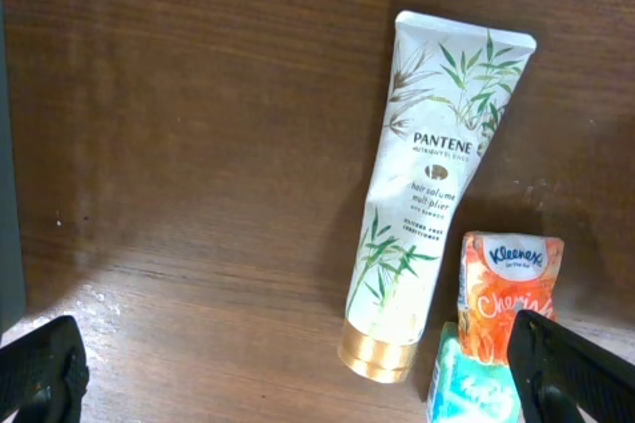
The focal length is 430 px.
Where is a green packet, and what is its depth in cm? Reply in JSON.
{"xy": [474, 391], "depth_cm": 27.3}
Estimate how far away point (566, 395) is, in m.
0.076
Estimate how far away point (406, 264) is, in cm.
24.3
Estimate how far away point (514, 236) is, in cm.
25.2
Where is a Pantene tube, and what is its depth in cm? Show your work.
Pixel: (459, 61)
Edge pixels: (397, 380), (467, 24)
Apparent size = √((467 − 397)² + (380 − 24)²) = 363 px
Physical size ≈ 21.3 cm
Distance from the camera = focal length × physical size ÷ apparent size = 430 × 21.3 ÷ 363 = 25.2 cm
